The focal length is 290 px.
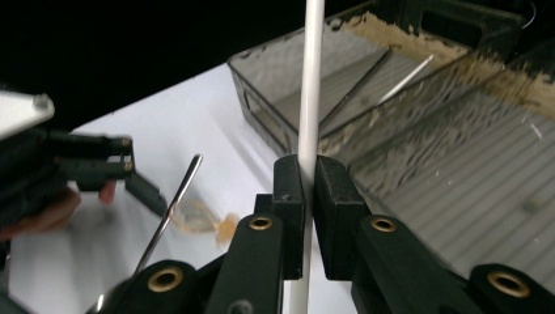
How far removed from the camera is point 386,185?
0.787ft

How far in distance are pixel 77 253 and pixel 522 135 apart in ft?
1.427

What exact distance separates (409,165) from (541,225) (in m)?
0.102

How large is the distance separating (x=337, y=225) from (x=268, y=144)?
0.241m

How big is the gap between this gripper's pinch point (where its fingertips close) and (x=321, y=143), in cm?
10.1

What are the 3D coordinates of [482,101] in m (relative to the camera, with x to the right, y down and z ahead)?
(0.174, -0.047, 0.240)

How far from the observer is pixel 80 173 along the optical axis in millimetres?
206

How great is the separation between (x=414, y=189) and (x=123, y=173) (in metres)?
0.242

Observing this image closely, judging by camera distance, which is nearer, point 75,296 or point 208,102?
point 75,296

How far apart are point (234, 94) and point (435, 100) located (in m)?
0.243

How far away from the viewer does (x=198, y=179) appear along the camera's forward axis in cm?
30.0

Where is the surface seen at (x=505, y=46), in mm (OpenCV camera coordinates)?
(224, -109, 277)

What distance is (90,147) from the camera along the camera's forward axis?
215 millimetres

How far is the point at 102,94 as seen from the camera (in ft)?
1.864

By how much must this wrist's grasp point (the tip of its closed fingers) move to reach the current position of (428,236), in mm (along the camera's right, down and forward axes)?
(110, 55, 109)

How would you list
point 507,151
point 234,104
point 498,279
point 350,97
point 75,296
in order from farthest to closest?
1. point 234,104
2. point 350,97
3. point 507,151
4. point 75,296
5. point 498,279

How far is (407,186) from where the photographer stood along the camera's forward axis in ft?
0.835

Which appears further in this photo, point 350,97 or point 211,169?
point 350,97

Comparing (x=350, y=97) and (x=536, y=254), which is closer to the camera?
(x=536, y=254)

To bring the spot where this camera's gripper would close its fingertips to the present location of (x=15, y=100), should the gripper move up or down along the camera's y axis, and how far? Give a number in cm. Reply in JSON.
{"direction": "up", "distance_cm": 3.9}

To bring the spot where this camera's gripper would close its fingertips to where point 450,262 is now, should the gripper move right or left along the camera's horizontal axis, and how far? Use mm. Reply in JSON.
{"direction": "right", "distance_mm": 118}

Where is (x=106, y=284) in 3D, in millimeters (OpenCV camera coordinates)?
(-143, 107, 236)

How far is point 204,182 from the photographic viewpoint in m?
0.296

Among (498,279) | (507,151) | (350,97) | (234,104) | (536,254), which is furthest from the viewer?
(234,104)

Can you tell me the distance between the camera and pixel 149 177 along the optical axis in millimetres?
312

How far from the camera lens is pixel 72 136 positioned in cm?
20.9

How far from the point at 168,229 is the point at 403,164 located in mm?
216
